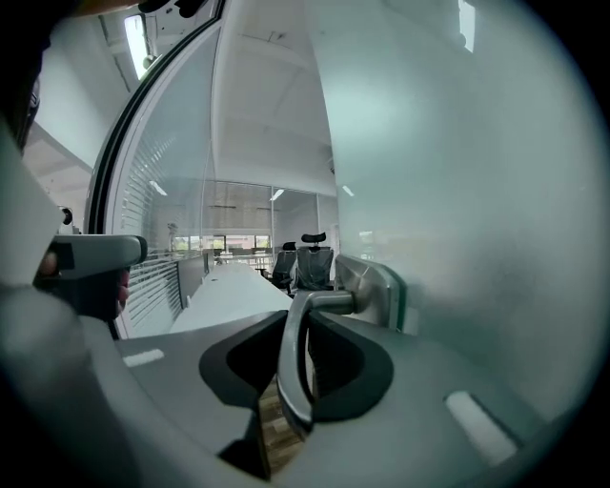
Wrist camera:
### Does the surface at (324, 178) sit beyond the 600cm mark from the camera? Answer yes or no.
no

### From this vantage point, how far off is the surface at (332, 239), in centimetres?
396.5cm

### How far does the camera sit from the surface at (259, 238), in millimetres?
3129mm

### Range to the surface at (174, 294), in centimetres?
49.0cm

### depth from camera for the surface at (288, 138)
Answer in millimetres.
3155mm

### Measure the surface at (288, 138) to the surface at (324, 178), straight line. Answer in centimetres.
143.1cm

